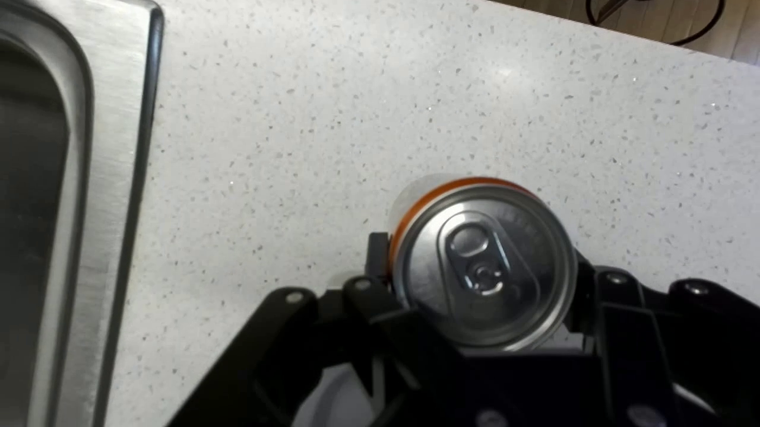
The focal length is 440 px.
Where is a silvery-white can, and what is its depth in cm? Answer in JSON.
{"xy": [484, 264], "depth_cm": 12.7}
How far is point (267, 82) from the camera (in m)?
0.243
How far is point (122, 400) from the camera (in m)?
0.266
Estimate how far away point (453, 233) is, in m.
0.129
